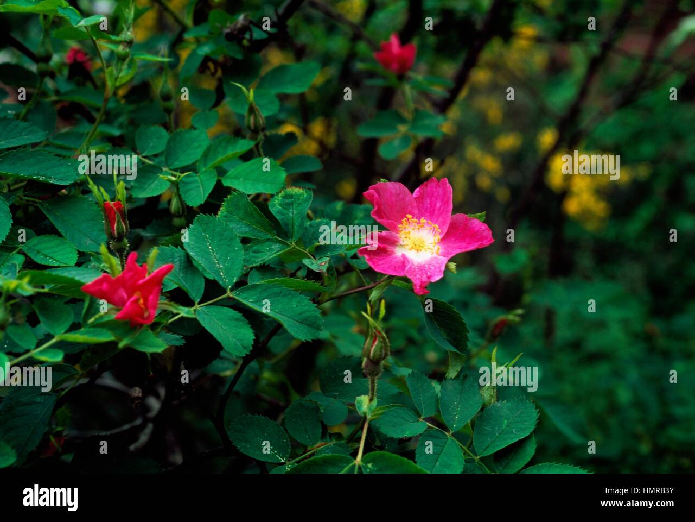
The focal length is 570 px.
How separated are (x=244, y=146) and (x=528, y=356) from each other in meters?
1.31

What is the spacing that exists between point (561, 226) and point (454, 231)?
2437mm

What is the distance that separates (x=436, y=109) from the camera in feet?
6.06

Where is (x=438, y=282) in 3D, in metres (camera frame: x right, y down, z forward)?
(0.21, 0.05, 1.31)

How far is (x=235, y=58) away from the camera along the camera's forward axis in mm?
1203

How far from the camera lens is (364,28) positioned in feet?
7.09

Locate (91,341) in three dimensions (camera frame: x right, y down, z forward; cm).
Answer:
(-30, 9, 65)

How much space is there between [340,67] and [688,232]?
3307 millimetres

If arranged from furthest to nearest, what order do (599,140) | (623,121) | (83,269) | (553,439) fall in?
(599,140), (623,121), (553,439), (83,269)

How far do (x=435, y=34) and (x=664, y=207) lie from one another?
11.0 feet

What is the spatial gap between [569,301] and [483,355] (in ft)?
2.45

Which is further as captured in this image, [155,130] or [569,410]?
[569,410]

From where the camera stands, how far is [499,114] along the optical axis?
205 inches

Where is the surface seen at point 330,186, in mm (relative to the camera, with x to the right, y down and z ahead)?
(-126, -542, 4125)

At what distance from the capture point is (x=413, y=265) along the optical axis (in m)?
0.81

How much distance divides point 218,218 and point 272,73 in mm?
507

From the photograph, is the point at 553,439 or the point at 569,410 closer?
the point at 569,410

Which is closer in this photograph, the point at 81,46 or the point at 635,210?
the point at 81,46

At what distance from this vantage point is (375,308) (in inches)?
32.6

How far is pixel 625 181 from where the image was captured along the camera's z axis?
4149 millimetres

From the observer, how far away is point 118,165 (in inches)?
38.0

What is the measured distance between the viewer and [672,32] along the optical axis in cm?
341

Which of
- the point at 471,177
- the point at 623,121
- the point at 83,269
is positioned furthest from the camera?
the point at 471,177
